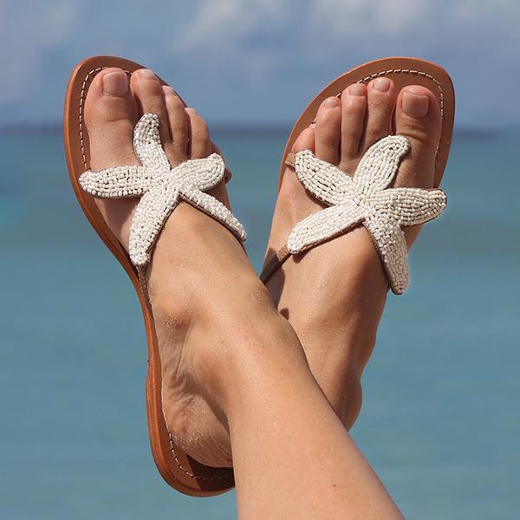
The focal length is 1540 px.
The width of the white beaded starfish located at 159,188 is 92 mm.
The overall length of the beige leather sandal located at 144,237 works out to 245 mm.
